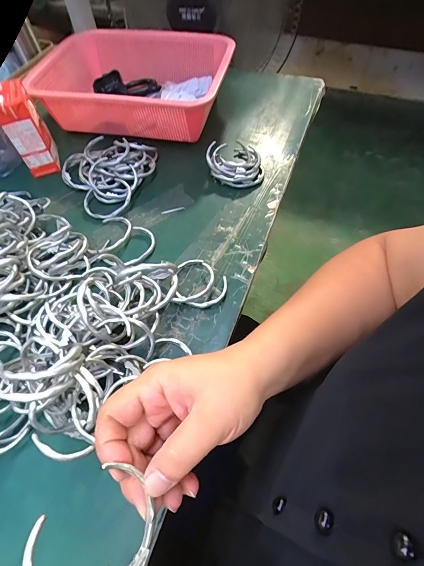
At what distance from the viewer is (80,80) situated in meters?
0.578

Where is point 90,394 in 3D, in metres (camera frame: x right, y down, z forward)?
(-0.096, 0.088, 0.250)

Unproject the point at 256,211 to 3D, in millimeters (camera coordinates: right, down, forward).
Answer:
(60, -95, 422)

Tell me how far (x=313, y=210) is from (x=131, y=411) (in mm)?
1320

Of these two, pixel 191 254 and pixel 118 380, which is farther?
pixel 191 254

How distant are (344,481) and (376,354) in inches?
3.03

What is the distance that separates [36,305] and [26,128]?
9.82 inches

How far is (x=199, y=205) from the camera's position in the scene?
1.420 feet

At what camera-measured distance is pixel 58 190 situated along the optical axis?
18.12 inches

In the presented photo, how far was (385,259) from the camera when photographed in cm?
29.4

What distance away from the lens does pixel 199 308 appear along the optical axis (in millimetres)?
346

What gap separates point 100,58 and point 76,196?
0.303m

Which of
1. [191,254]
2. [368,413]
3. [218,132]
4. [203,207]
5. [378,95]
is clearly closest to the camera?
[368,413]

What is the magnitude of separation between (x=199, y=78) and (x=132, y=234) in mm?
337

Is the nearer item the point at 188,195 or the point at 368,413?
the point at 368,413

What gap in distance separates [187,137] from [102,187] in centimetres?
15.2

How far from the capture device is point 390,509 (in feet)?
0.484

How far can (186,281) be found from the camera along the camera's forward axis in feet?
1.205

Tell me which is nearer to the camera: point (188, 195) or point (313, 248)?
point (188, 195)

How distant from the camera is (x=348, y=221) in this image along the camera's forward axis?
1.338m

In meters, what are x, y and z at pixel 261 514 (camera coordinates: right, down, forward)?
(0.034, 0.158, 0.218)

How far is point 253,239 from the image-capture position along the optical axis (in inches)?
15.55

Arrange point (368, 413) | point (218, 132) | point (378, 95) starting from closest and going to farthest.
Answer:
point (368, 413), point (218, 132), point (378, 95)
